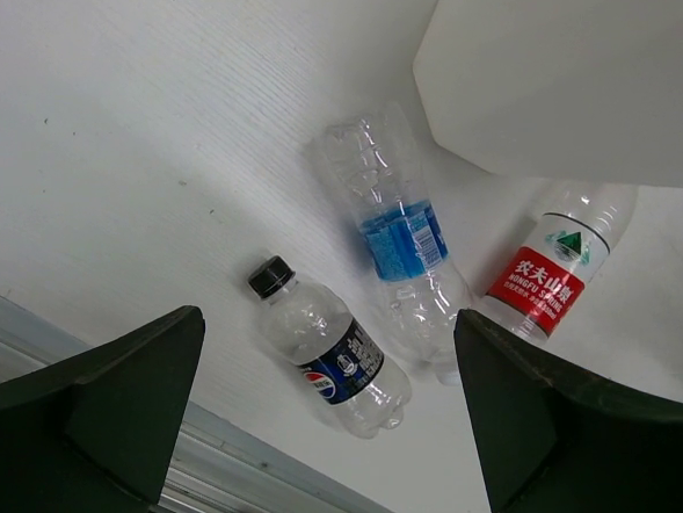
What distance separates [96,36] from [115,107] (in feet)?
0.149

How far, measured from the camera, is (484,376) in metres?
0.118

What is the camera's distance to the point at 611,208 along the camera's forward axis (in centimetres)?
37.6

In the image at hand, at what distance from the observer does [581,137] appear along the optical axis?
0.748 ft

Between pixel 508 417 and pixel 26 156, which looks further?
pixel 26 156

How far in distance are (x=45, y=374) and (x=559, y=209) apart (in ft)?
1.298

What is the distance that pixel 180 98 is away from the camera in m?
0.321

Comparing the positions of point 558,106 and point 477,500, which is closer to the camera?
point 558,106

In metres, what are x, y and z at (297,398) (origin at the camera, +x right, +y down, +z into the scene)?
(-0.036, 0.118, 0.375)

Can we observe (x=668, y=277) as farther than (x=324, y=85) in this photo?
Yes

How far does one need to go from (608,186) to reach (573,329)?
148mm

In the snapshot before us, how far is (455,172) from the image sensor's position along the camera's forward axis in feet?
1.282

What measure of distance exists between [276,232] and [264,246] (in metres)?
0.014

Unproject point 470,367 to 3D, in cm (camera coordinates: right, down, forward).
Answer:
(3.7, 3.2, 13.1)

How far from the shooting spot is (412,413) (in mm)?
408

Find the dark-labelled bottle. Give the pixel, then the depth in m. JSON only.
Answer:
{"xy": [328, 351], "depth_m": 0.320}

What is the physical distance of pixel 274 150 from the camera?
344 mm

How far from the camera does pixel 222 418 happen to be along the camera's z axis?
35.8 centimetres
